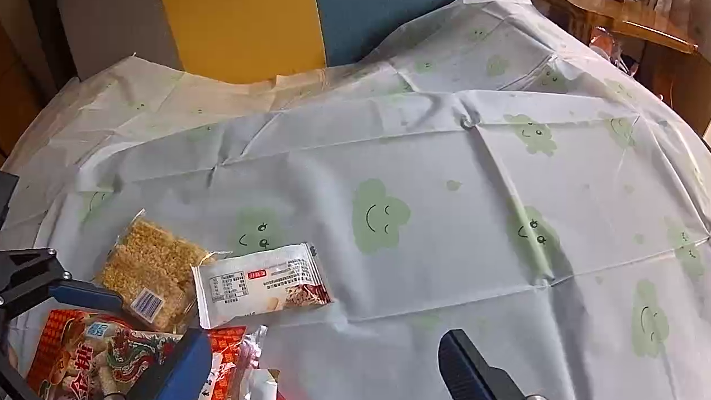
Query: How much does the white wafer pack at (265, 281) measure along its longest side?
Result: 0.087 m
